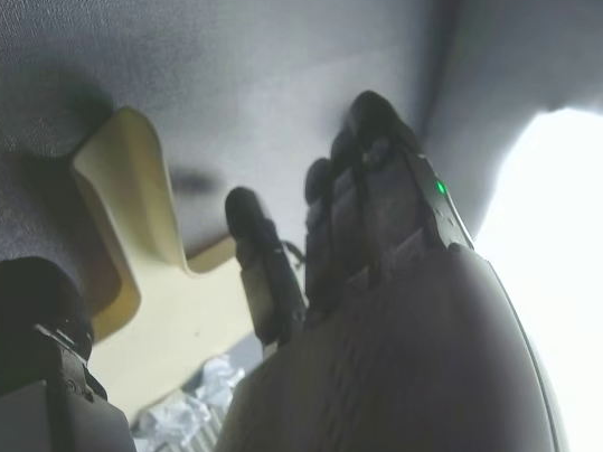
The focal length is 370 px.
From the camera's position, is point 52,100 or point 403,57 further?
point 403,57

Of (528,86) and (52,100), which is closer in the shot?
(52,100)

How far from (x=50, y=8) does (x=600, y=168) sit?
0.327 m

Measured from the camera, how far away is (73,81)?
4.90 inches

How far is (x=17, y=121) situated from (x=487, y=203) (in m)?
0.345

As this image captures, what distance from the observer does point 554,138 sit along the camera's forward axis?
0.906 ft

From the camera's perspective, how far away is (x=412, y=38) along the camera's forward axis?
0.267 meters

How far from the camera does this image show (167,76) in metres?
0.148

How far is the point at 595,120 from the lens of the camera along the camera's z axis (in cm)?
25.0

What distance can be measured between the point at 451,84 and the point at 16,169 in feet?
1.035

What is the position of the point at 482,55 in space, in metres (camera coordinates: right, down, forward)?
(0.141, -0.132, 0.293)

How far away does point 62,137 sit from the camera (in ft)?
0.423

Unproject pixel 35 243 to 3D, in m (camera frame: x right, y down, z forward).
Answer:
(-0.098, 0.007, 0.138)

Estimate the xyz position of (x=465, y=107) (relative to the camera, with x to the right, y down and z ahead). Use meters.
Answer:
(0.141, -0.101, 0.321)

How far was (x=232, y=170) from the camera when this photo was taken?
19.5 centimetres

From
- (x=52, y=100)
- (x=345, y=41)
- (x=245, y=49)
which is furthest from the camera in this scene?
(x=345, y=41)

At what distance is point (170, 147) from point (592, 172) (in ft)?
0.955

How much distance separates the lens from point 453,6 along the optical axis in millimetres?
287

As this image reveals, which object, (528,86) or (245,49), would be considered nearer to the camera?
(245,49)

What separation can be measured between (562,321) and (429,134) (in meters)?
0.227

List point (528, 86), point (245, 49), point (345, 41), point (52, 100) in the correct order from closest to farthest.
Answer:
point (52, 100), point (245, 49), point (345, 41), point (528, 86)

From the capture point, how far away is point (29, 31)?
110 millimetres

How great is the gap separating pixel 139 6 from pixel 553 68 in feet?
0.863
